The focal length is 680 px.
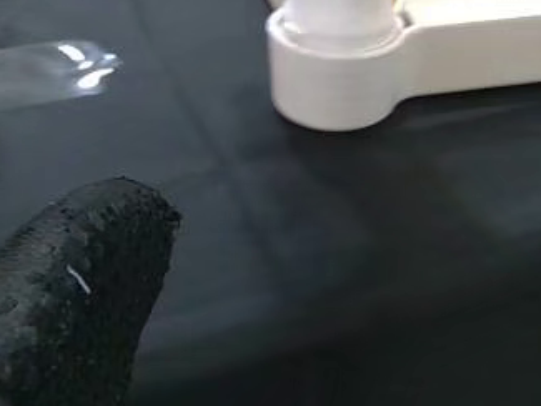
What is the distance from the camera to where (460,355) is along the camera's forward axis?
0.228 metres

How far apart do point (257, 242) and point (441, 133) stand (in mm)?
94

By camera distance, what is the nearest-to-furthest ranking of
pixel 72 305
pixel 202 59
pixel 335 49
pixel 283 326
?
1. pixel 72 305
2. pixel 283 326
3. pixel 335 49
4. pixel 202 59

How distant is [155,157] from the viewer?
0.260 m

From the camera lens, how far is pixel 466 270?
22.3cm

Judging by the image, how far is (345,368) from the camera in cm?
21.5

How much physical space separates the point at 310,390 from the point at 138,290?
0.133 metres

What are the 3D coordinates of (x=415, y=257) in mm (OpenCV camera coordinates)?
(47, 17, 223)

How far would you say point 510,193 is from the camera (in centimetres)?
24.2

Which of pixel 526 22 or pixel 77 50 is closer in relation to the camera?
pixel 526 22

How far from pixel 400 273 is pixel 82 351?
0.157 meters

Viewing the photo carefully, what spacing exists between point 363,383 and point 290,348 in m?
0.030

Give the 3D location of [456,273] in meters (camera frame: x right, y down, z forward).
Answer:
(0.060, 0.023, 0.222)

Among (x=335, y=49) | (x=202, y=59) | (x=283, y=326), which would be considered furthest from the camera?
(x=202, y=59)

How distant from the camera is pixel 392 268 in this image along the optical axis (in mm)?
220

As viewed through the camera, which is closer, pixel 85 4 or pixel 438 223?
pixel 438 223

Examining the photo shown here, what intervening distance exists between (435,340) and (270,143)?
0.313 feet

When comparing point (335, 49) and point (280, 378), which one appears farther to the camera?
point (335, 49)

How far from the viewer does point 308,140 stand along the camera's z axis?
0.268m

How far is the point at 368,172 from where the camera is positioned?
0.252m

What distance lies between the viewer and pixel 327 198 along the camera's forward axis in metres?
0.241

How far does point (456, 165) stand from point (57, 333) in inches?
8.12

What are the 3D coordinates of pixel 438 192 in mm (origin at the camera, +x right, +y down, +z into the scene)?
(59, -4, 243)
